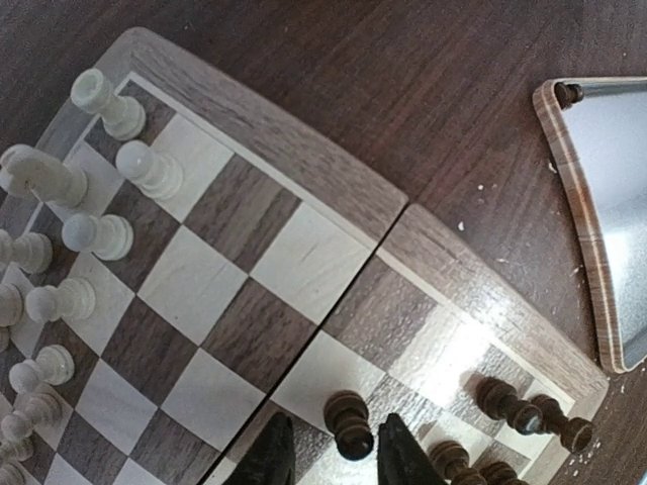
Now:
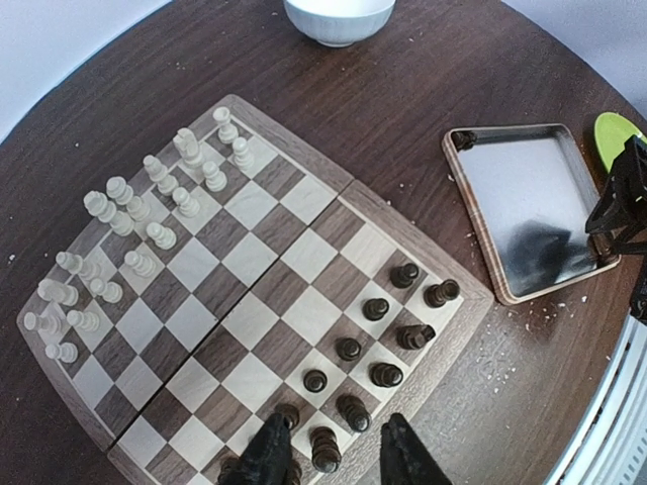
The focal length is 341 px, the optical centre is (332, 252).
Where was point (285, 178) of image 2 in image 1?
[256, 213]
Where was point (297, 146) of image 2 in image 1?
[275, 127]
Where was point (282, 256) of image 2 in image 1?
[274, 393]
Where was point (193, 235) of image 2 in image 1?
[99, 356]
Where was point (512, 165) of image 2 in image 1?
[623, 141]
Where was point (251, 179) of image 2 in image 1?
[181, 222]
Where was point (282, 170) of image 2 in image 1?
[247, 194]
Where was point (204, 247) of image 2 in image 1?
[123, 379]
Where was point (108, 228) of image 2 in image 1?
out of view
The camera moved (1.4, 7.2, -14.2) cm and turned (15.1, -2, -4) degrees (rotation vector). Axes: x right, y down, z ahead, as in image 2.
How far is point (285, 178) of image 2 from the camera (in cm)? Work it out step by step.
Match in image 1: (256, 213)
Lens distortion: small
Corrected for the turn = (256, 213) rotated by (-15.1, 2, 4) degrees = (268, 299)
Disparity in y = 299 − 178 = 121 px
Pixels from centre = 299 − 252 = 47 px
Depth = (focal length × move down − pixels from centre × move ahead) / disparity = (341 × 7.2 − 47 × (-14.2)) / 121 = (2455.2 − (-667.4)) / 121 = 3122.6 / 121 = 25.8 cm
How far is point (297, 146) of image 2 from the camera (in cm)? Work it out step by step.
Match in image 1: (275, 127)
Lens distortion: too large to triangulate
Estimated depth ≈ 26.3 cm
